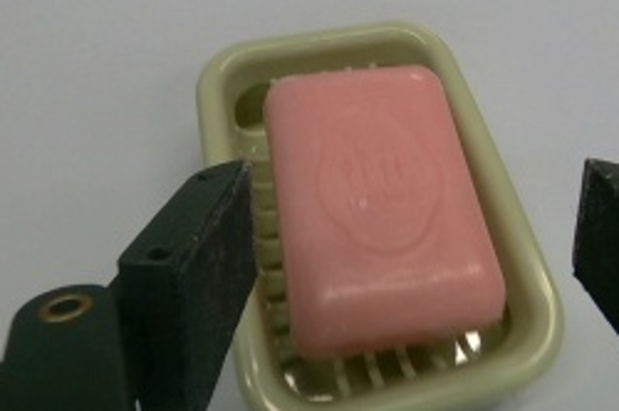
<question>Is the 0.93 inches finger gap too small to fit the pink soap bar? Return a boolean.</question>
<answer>true</answer>
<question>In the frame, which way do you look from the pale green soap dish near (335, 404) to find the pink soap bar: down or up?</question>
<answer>up</answer>
